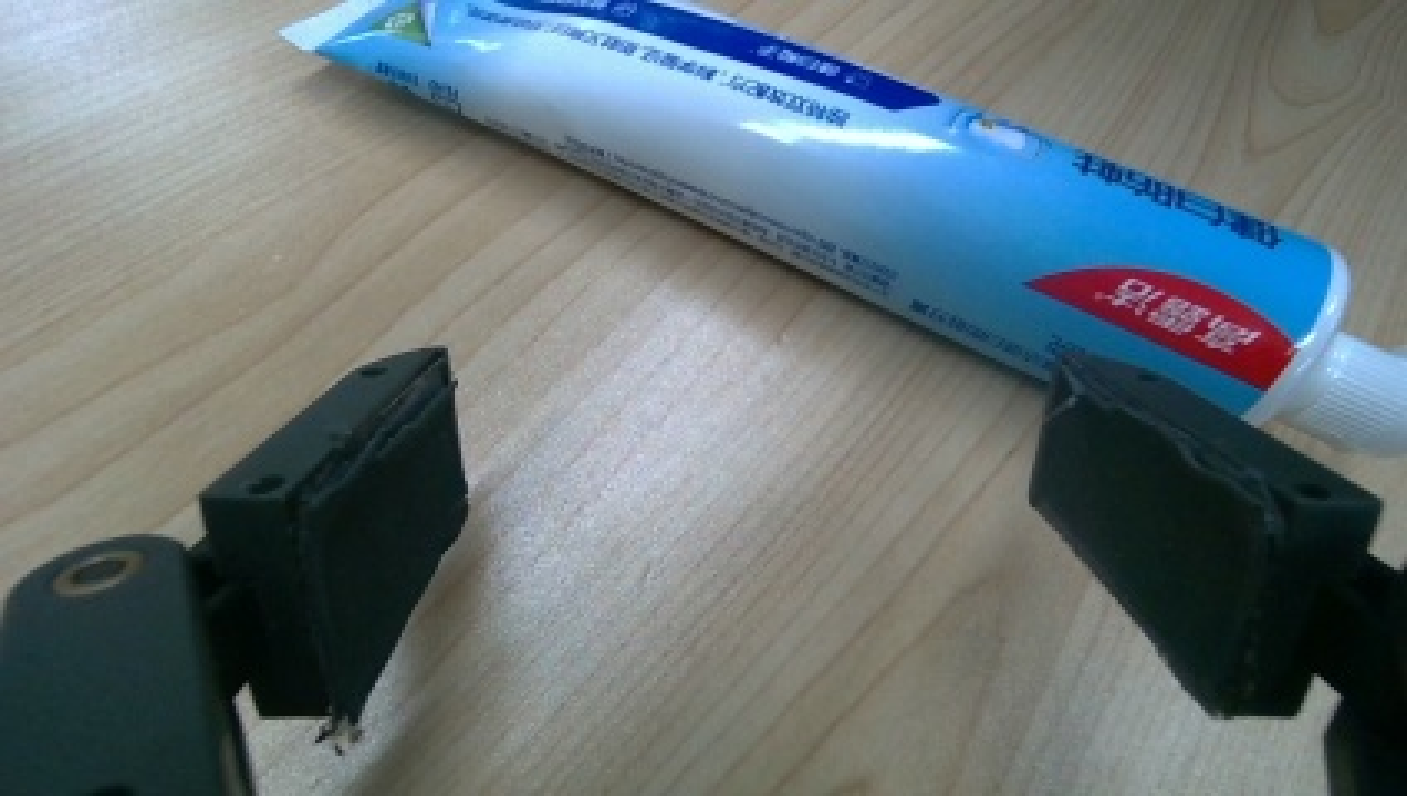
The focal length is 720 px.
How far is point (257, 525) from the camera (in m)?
0.063
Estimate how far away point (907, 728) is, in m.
0.107
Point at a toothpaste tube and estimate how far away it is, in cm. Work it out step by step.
Position in the image: (1003, 237)
Edges: (830, 281), (907, 83)
Apparent size = sqrt((907 - 830)^2 + (281 - 83)^2) = 212 px
True size ≈ 3.6 cm
Distance from the camera = focal length * true size / apparent size = 720 * 3.6 / 212 = 12.2 cm
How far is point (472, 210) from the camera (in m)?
0.141
